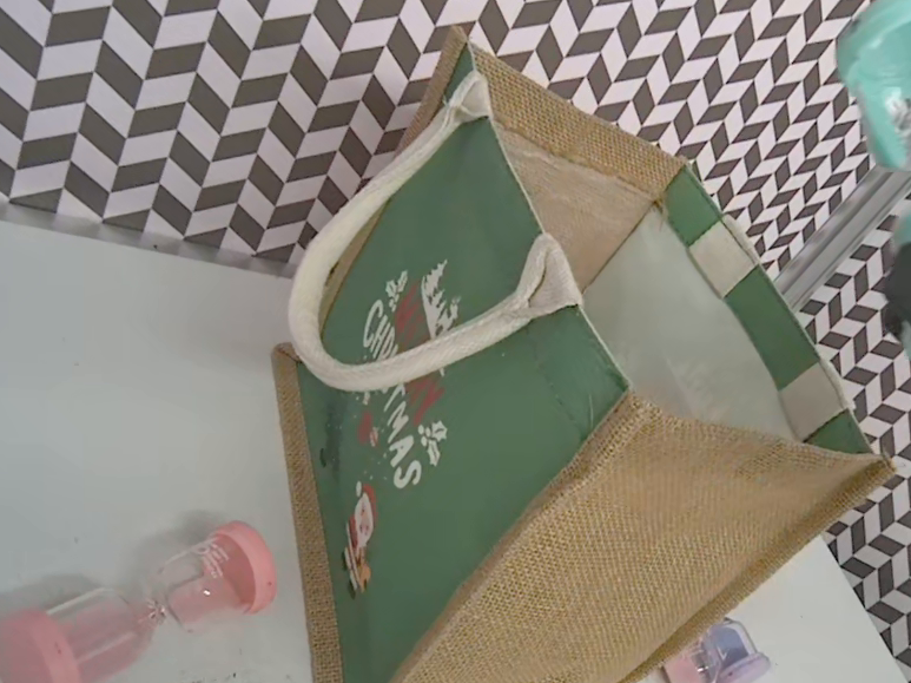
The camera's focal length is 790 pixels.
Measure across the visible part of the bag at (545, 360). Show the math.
Physical size ≈ 31.4 cm
Endpoints: (300, 558), (722, 217)
Size in pixels = sqrt((722 - 300)^2 + (558 - 217)^2) = 543 px
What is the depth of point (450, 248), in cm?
36.2
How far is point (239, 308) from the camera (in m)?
0.519
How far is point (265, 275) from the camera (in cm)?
55.1
